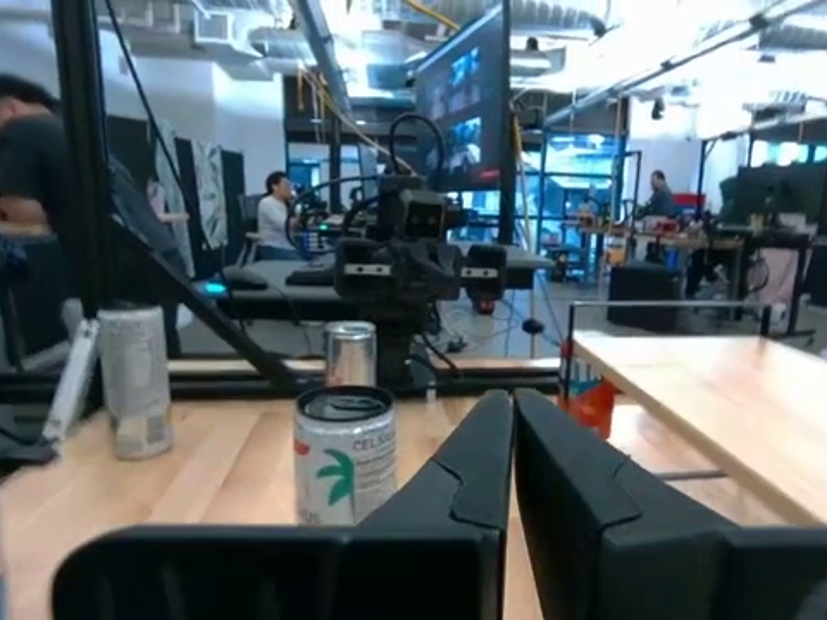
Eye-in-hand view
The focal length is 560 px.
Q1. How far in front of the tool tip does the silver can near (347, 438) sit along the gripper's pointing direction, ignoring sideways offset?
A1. 151 mm

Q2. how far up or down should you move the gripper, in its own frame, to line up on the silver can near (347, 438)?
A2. down 104 mm

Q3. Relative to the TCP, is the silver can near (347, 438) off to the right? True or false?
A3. false

